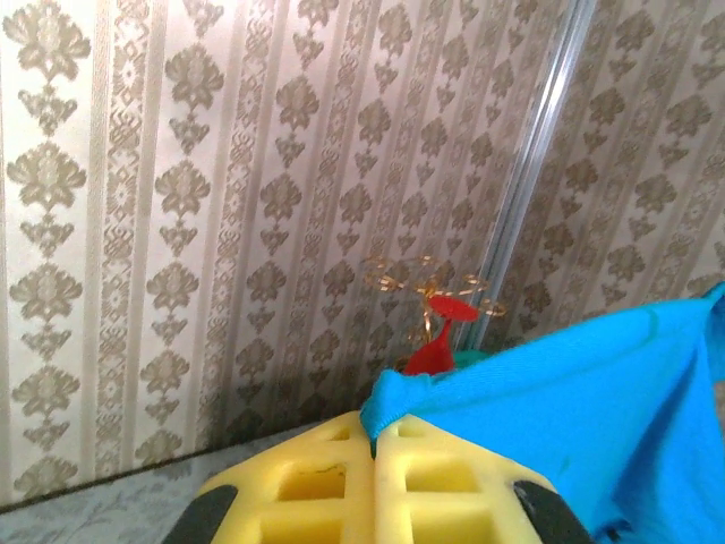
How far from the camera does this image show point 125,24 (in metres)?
0.458

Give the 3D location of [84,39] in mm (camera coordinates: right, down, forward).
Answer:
(-286, -236, 442)

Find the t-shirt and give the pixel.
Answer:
(566,397)

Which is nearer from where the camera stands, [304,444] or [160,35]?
[304,444]

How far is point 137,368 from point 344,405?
0.436 metres

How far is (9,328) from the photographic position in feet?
1.628

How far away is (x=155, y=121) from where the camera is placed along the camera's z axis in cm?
51.0

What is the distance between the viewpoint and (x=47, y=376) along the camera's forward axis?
540 millimetres

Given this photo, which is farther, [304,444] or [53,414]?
[53,414]

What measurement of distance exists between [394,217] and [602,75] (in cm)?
49.7

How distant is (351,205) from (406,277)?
0.220 m

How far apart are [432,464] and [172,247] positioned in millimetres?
575

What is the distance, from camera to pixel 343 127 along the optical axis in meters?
0.670

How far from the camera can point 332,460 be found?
71 mm

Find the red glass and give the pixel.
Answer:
(436, 353)

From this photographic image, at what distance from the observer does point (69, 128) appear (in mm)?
461

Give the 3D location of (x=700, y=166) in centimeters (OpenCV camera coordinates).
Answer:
(56.2, -17.9, 73.3)

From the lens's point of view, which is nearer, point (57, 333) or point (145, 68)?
point (145, 68)

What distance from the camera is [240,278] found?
65.8 cm
